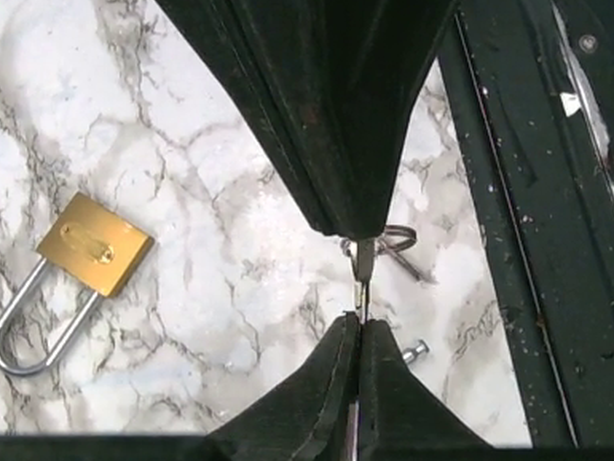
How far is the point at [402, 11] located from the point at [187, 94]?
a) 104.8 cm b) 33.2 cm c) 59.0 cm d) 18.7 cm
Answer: b
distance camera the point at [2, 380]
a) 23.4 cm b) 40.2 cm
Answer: b
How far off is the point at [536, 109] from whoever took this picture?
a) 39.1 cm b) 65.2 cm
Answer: a
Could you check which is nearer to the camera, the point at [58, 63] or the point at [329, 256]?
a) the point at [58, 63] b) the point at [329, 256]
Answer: b
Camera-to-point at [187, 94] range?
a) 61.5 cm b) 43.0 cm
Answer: b
